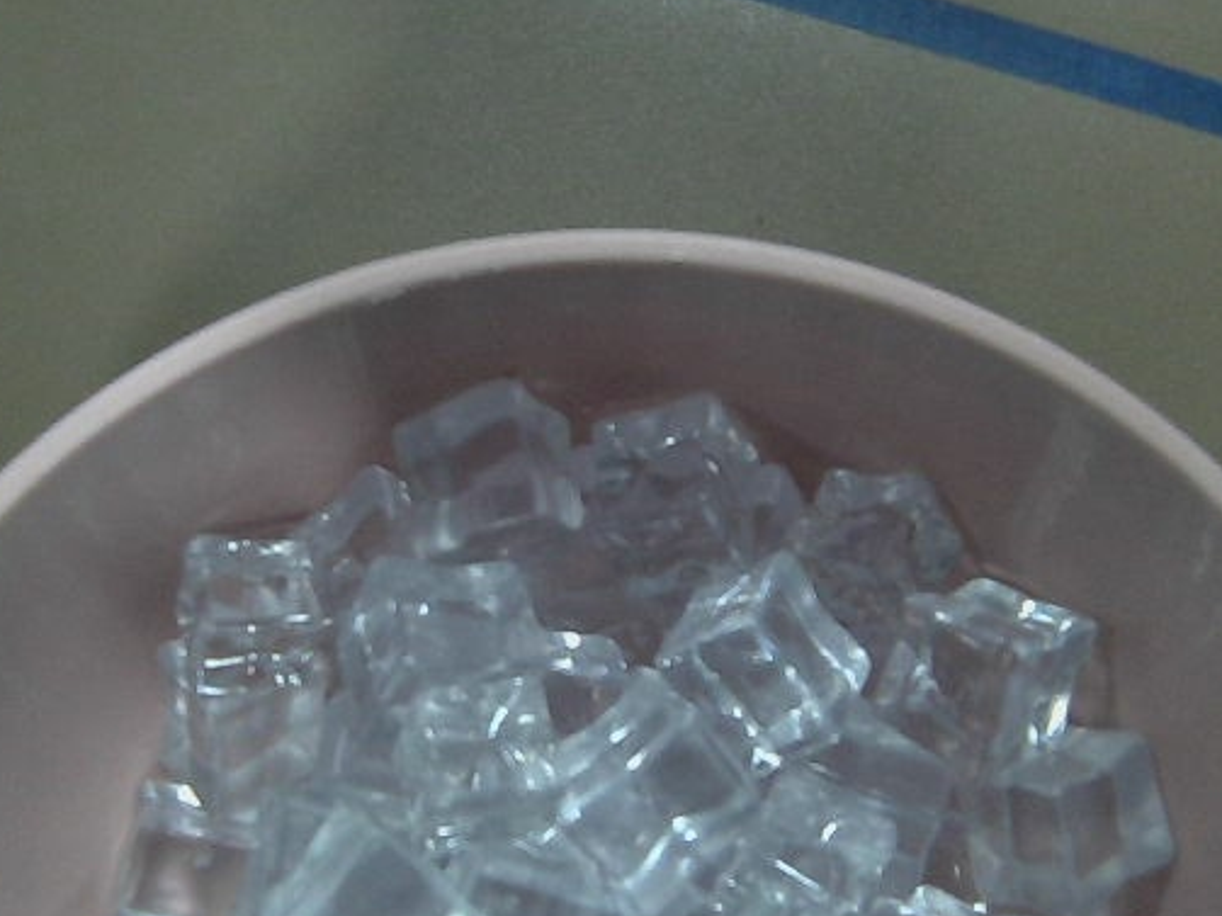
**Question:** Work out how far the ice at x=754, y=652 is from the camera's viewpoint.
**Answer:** 167 millimeters

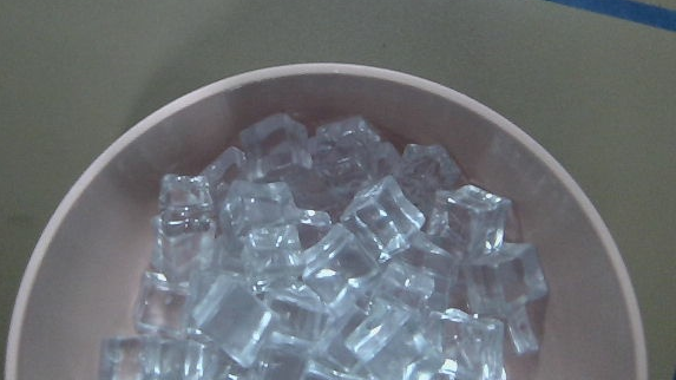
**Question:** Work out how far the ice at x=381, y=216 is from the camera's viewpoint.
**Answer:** 212 millimeters

